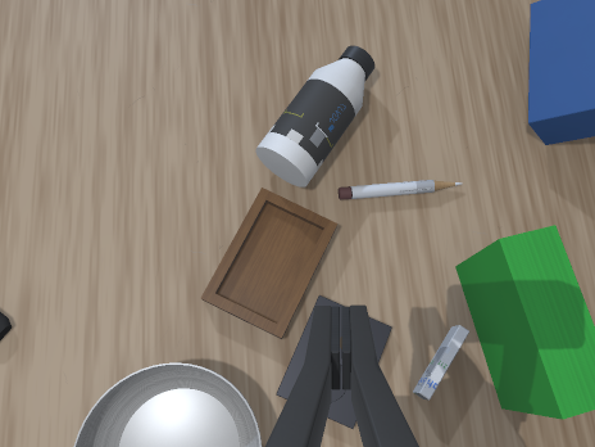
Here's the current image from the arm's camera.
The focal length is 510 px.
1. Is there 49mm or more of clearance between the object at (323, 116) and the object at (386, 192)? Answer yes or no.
no
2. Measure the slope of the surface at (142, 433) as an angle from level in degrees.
around 0°
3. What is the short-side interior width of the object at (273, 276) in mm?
around 53mm
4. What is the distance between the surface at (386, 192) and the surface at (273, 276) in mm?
around 118mm
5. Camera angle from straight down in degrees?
around 16°
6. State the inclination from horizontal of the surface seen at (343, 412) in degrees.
around 0°
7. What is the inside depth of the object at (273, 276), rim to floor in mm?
around 8mm
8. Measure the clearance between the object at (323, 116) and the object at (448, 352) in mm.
around 162mm
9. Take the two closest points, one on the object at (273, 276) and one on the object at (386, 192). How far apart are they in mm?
around 23mm
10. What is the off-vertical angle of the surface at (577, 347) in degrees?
around 90°
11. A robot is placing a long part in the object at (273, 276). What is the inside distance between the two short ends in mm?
around 84mm
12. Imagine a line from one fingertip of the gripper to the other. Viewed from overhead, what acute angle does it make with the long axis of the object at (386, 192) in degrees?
around 6°
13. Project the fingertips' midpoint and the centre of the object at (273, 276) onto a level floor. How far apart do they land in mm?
around 77mm
